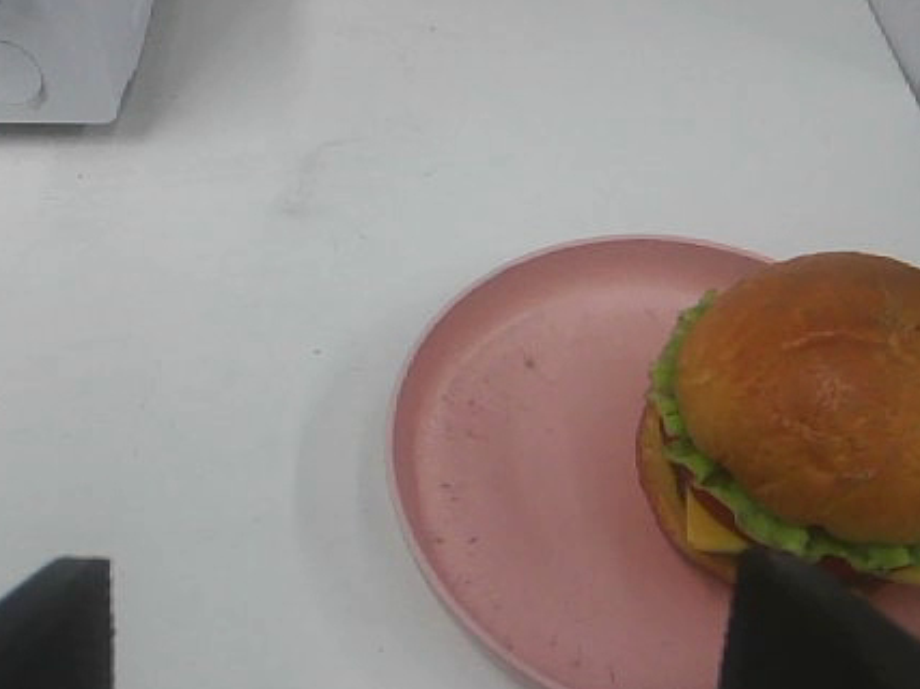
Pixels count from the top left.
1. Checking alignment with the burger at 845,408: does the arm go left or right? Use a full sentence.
Measured against the claw, the burger at 845,408 lies right.
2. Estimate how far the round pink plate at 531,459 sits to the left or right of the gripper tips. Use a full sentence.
The horizontal offset in the image from the tool tip to the round pink plate at 531,459 is 4.8 centimeters to the right.
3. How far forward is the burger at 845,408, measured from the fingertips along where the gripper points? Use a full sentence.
The forward distance from the fingertips along the tool axis to the burger at 845,408 is 17.7 centimeters.
